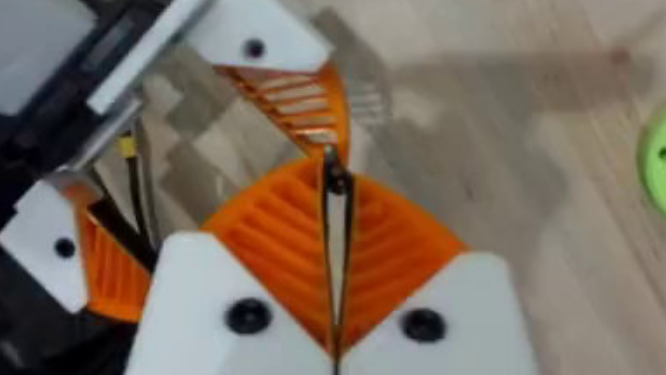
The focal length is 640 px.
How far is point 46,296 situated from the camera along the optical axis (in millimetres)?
1540

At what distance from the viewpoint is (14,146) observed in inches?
10.74

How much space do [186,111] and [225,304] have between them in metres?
0.338

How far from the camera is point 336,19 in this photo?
43.1cm

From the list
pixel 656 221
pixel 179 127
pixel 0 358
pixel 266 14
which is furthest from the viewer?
pixel 0 358

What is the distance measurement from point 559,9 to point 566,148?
0.298 feet

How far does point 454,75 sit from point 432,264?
284 millimetres

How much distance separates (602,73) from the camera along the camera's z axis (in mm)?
412

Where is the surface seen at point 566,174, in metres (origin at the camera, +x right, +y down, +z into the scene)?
(0.155, -0.009, 0.429)

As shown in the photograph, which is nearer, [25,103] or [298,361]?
[298,361]

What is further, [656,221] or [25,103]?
[656,221]

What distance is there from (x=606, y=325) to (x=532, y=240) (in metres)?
0.077

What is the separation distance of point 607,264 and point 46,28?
374 millimetres

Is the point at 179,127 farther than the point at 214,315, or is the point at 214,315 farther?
the point at 179,127

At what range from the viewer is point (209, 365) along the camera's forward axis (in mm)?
129

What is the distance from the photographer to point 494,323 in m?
0.135

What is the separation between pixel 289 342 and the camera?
0.430 feet

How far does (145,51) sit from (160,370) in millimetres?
160

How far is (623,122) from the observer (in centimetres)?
41.6

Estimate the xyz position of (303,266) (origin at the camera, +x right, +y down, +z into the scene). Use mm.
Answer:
(-8, 20, 164)

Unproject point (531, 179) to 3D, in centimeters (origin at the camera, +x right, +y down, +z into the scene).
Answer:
(13.4, -0.6, 43.3)

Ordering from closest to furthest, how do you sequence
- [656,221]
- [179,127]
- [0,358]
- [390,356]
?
[390,356] → [656,221] → [179,127] → [0,358]

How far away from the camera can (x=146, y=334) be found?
0.138m
